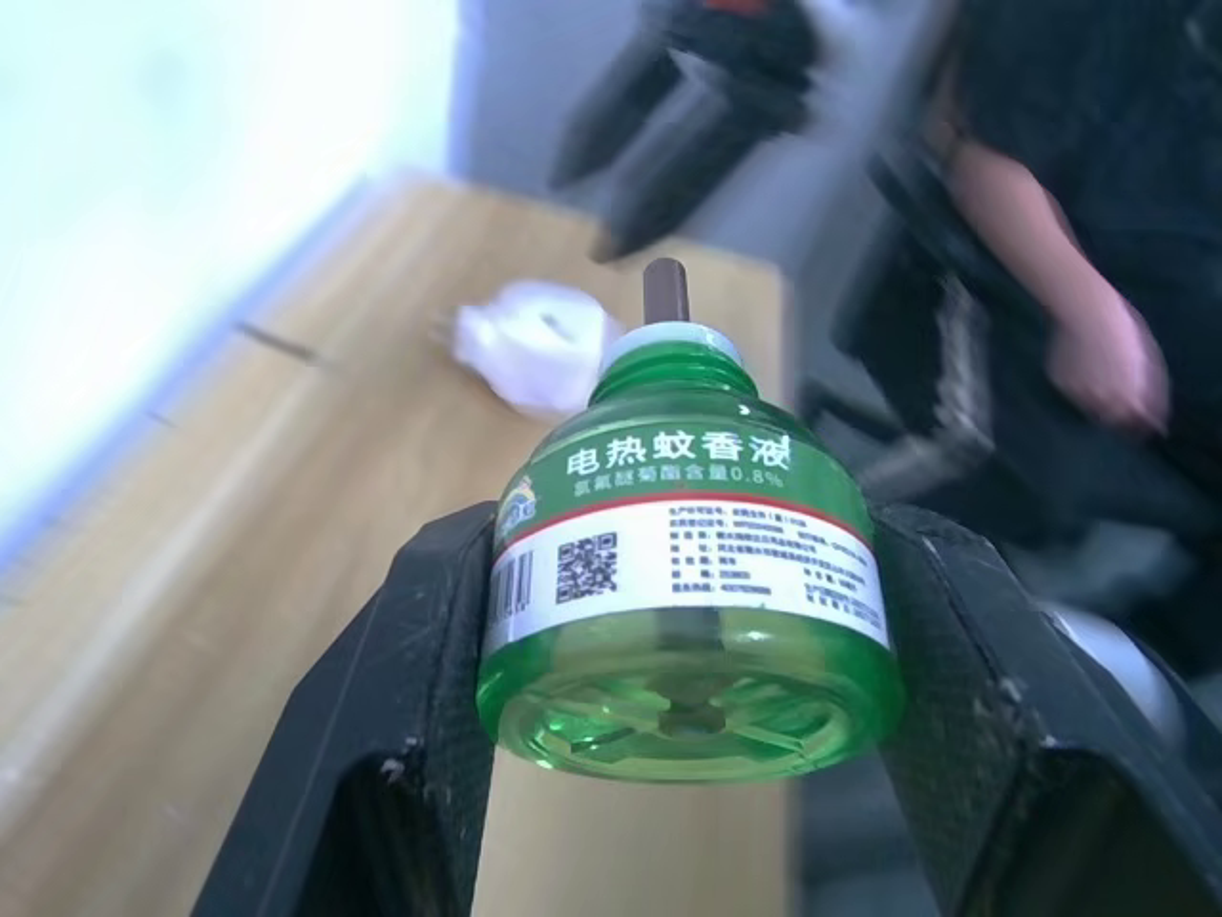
Operator: Is the width of the bottle above 2 cm?
Robot: Yes
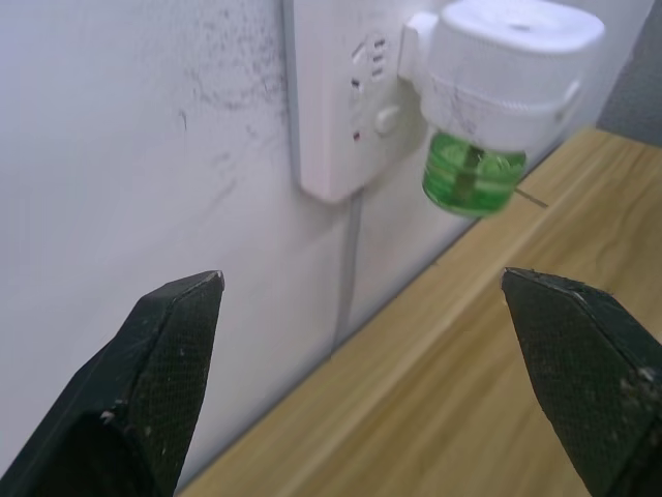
Operator: Is the width of the green liquid bottle above 1.8 cm?
Robot: Yes
